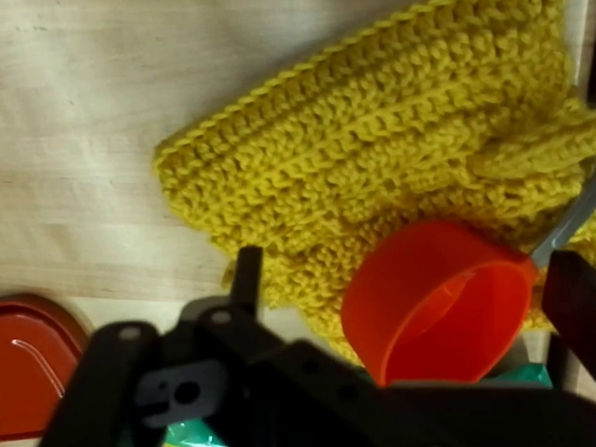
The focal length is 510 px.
What distance is the yellow cloth at (369, 147) from the camera at? I need it in centimeters. Answer: 19.5
camera to the orange pot at (425, 301) distance pls
I need it in centimeters. Answer: 17.9
Give the depth of the spot at (494, 200) relative to the camera. I need it in centimeters. Answer: 19.1
What's the as-the-crow-flies distance from the orange pot at (425, 301) to the yellow cloth at (369, 147)? I need it in centimeters. Answer: 6.1
Give me the range from the camera to the spot at (192, 408). I need it in centimeters. Answer: 11.6
